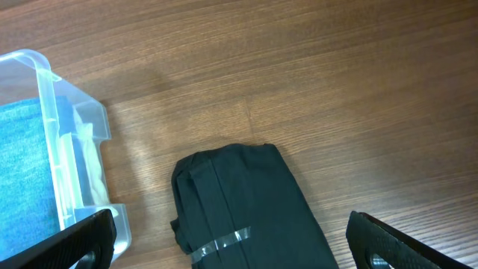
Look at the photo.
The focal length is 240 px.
How far would the fingers have to move in a straight line to touch the dark garment near (236, 190)?
A: 485 millimeters
B: 46 millimeters
C: 222 millimeters
D: 101 millimeters
C

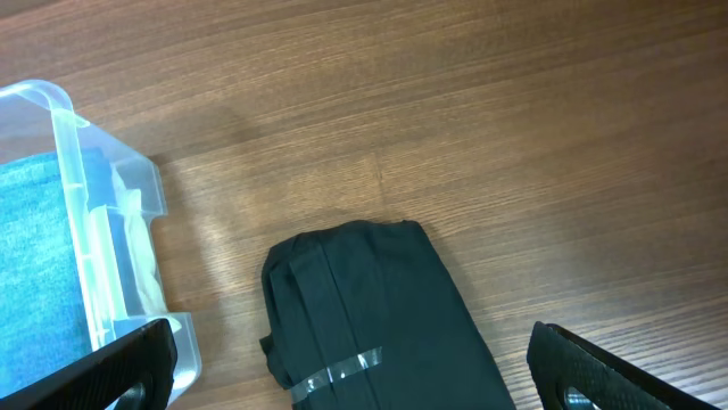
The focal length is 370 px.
How far would the fingers have to move in a straight line to touch the dark garment near (362, 295)?
A: 34 millimeters
B: 225 millimeters
C: 63 millimeters
D: 119 millimeters
B

